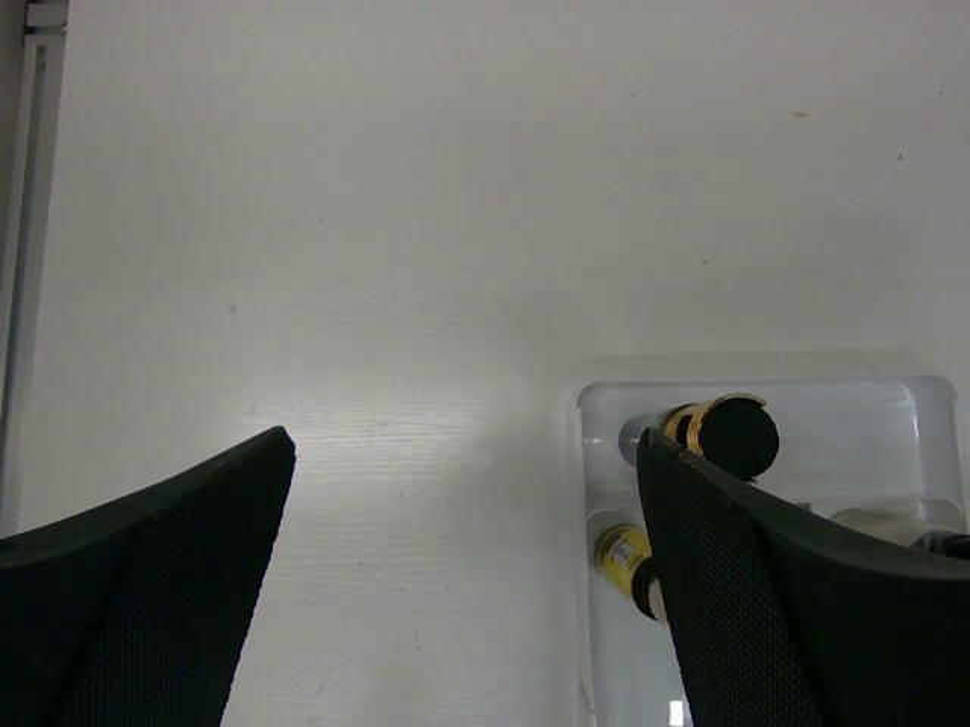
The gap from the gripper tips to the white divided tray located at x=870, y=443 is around 42.1 cm.
